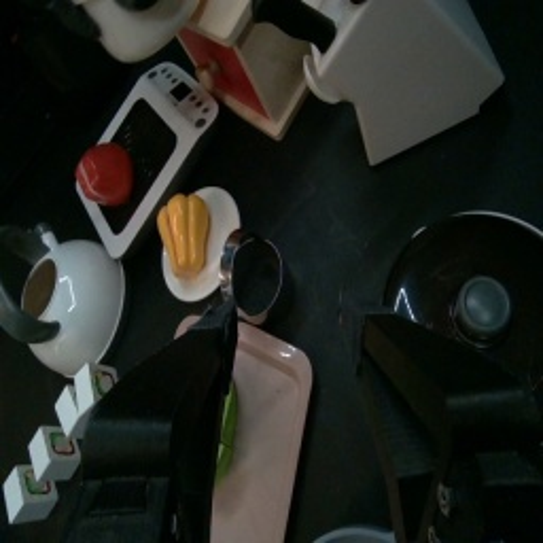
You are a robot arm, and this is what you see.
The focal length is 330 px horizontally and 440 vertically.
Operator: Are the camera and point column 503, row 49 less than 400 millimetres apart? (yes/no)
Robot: Yes
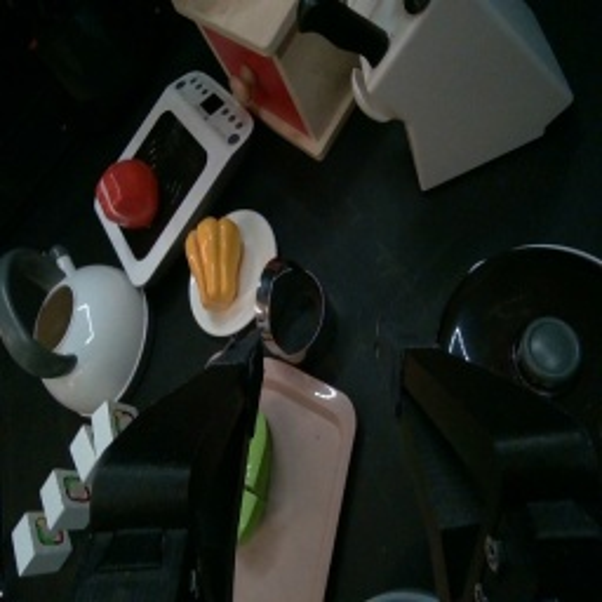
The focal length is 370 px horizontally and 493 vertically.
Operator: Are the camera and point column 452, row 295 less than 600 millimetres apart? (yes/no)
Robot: Yes
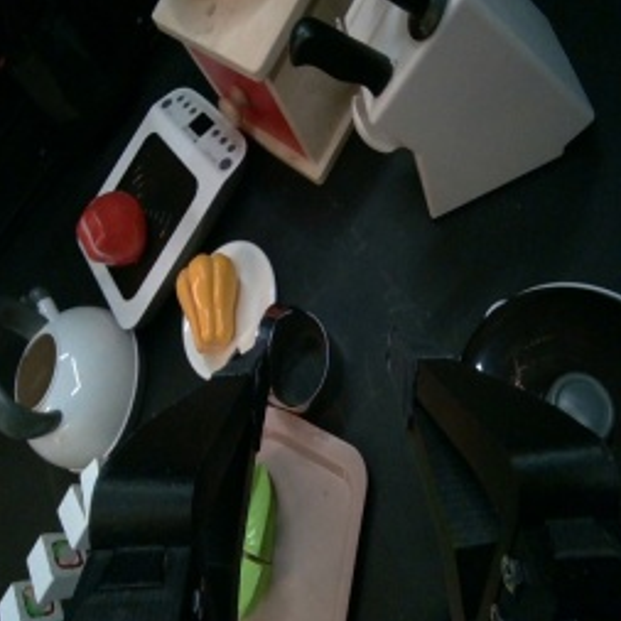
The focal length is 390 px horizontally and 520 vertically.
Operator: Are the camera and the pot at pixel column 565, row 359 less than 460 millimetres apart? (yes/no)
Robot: Yes
